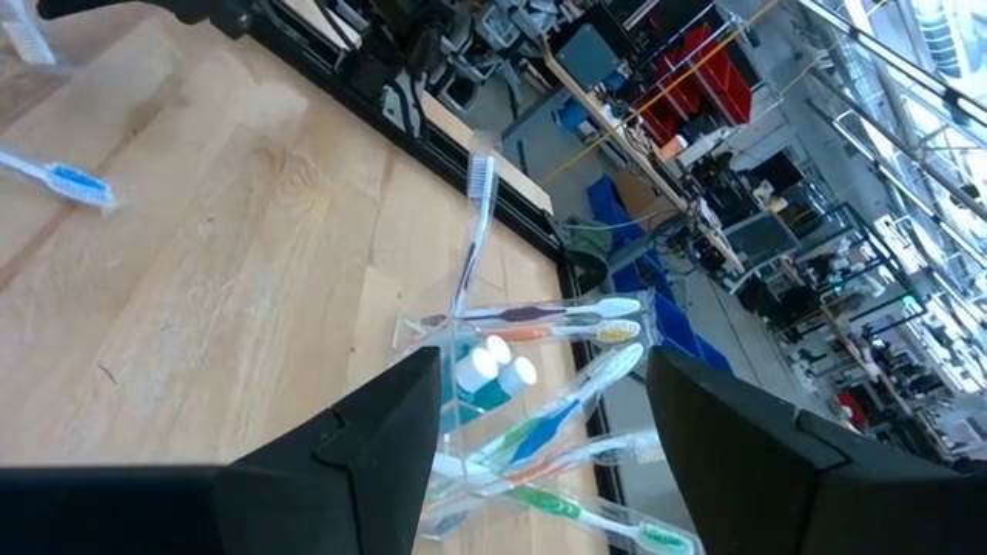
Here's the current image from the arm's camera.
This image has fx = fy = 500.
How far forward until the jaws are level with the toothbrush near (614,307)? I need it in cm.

The toothbrush near (614,307): 24.0 cm.

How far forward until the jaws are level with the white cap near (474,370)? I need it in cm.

The white cap near (474,370): 19.3 cm.

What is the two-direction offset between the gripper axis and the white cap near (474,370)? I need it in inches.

To line the gripper up with the white cap near (474,370) in its own frame, it should move 1.0 in to the left and 4.6 in down.

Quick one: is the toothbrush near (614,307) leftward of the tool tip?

No.

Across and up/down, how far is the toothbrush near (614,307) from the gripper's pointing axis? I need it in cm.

The gripper should go 7.6 cm to the right and 9.2 cm down.

